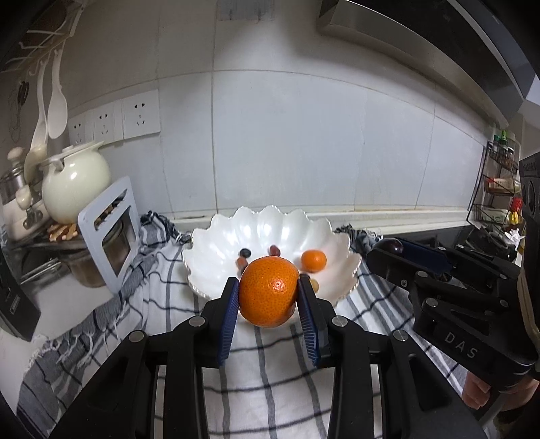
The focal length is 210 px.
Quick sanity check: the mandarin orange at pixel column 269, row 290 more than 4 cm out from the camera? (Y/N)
Y

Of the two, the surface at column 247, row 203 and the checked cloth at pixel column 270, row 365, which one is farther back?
surface at column 247, row 203

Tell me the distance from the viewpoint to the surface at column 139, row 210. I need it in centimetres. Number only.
41.6

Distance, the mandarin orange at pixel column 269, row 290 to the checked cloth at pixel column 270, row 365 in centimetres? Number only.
17.9

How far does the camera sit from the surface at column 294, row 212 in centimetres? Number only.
44.0

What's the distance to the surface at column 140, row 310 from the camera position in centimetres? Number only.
26.6

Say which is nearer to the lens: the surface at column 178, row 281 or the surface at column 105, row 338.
surface at column 105, row 338

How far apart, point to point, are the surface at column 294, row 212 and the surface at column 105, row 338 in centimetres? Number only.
43.2

